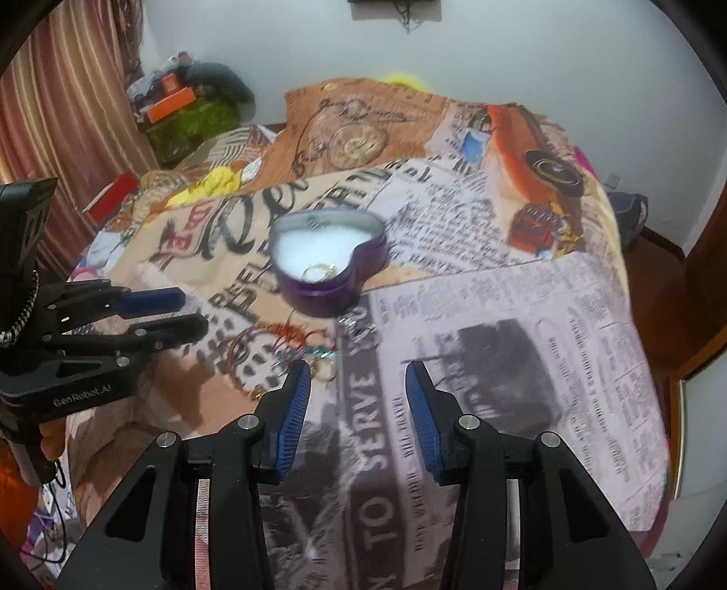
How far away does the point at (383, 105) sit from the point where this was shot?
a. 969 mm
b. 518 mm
b. 518 mm
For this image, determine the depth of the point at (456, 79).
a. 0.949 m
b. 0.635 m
a. 0.949 m
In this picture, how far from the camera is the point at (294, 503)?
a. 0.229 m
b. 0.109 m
b. 0.109 m
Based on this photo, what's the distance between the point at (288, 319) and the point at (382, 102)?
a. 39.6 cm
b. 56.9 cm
b. 56.9 cm
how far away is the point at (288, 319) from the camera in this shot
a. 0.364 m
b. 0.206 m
b. 0.206 m
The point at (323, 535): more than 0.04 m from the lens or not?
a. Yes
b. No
a. Yes
